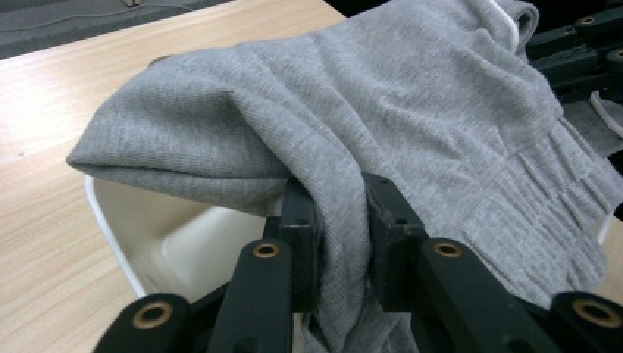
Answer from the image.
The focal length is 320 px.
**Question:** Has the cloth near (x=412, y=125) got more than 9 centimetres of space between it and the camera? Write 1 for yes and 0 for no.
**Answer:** 1

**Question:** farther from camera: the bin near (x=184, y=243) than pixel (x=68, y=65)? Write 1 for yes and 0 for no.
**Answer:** 0

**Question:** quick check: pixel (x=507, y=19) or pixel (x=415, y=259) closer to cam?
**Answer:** Pixel (x=415, y=259).

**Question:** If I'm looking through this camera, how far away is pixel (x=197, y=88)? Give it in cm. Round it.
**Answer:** Approx. 9 centimetres.

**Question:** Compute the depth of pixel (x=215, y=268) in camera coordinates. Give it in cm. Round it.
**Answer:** Approx. 22 centimetres.

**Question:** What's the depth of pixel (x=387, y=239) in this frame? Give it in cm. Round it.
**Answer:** Approx. 8 centimetres.

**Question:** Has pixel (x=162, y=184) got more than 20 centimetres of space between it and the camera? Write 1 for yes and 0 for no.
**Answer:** 0

